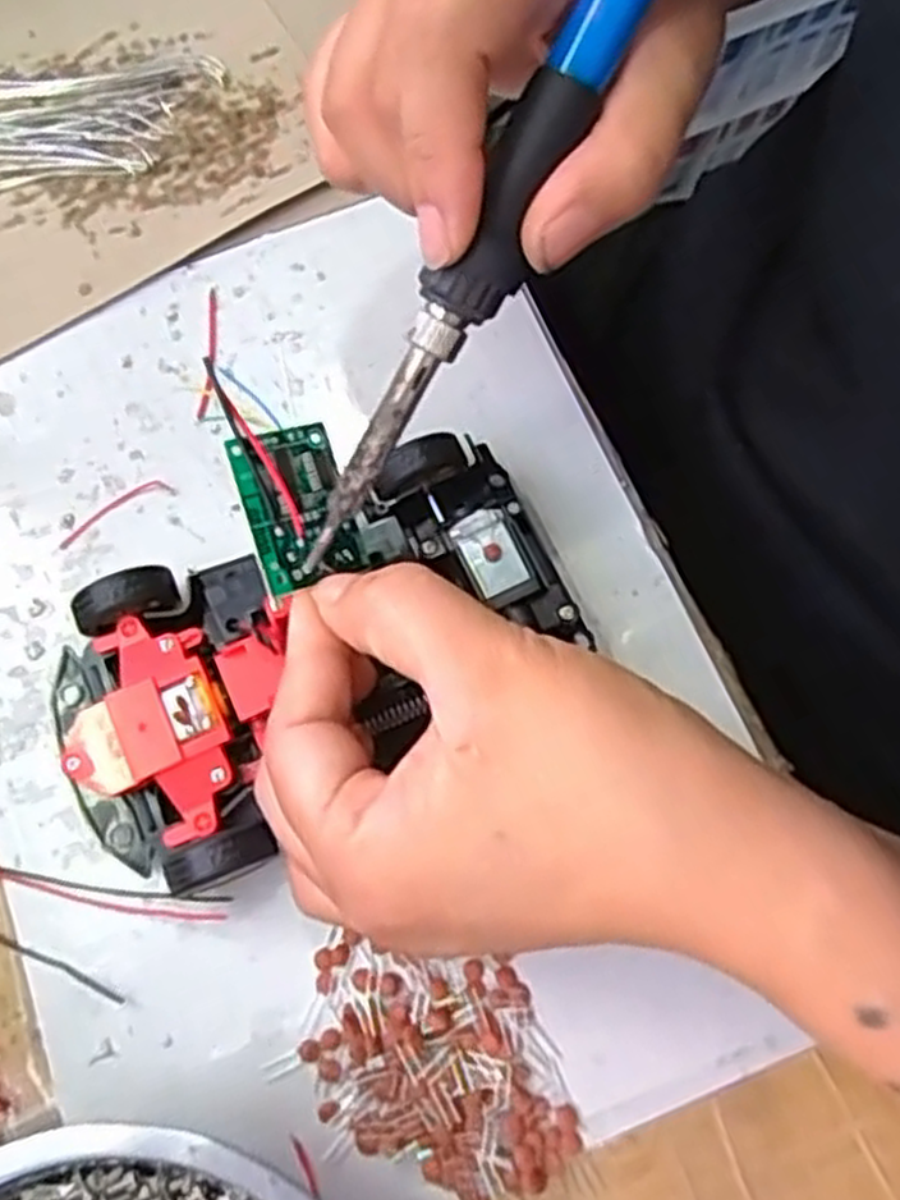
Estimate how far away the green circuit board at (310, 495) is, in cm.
24.7
